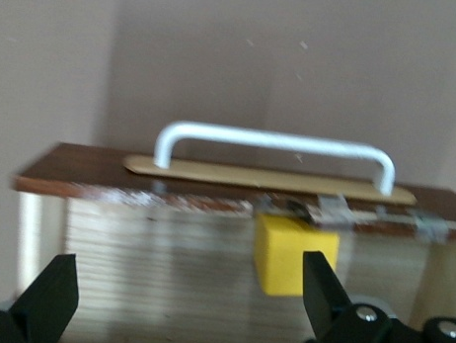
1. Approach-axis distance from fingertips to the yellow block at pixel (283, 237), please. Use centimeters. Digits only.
7.4
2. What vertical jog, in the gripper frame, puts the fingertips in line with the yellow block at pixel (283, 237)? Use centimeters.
down 2.3
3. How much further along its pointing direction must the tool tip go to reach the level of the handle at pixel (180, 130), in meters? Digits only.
0.095
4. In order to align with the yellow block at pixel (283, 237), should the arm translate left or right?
right
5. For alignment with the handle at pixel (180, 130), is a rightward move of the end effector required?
No.
